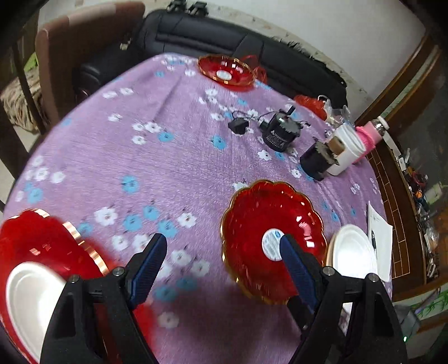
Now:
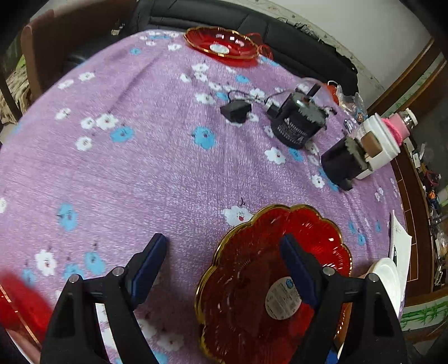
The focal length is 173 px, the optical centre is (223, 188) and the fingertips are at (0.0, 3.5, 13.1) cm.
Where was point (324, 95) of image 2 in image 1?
[308, 111]
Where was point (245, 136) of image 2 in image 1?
[244, 142]
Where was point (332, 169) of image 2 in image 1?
[307, 165]
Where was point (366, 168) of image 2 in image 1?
[333, 163]
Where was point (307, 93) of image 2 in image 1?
[287, 112]
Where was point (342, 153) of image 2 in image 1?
[313, 153]
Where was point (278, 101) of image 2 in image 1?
[267, 119]
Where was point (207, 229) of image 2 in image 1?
[224, 193]
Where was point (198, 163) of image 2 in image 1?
[216, 157]
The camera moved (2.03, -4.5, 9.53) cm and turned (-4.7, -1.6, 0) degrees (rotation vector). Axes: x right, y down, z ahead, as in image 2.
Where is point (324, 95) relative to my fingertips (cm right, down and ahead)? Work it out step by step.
In image 1: (308, 111)
Lens distortion: too large to triangulate
Depth ≈ 18.5 cm
Right of the camera ≈ 14.1 cm
Down from the camera ≈ -13.1 cm
Offset = (right, down, depth) − fingertips = (14.1, -13.1, 18.5) − (0.0, 3.5, 13.1) = (14.1, -16.6, 5.4) cm
Between the fingers? no
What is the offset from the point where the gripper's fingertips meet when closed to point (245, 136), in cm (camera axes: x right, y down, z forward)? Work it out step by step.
In image 1: (244, 142)
Lens distortion: small
With the camera's turn undone = (244, 142) rotated by (4.7, 1.6, 0) degrees = (250, 126)
Shift in y = 126 − 136 = -10 px
Pixels from centre = 126 − 188 = -62 px
Depth = (focal length × move down − pixels from centre × move ahead) / shift = (173 × (-4.5) − (-62) × 9.53) / (-10) = (-778.5 − (-590.86)) / (-10) = -187.64 / (-10) = 18.8 cm
Right of the camera ≈ 2.4 cm
Down from the camera ≈ -5.9 cm
Offset = (right, down, depth) − fingertips = (2.4, -5.9, 18.8) − (0.0, 3.5, 13.1) = (2.4, -9.4, 5.7) cm
Between the fingers? no
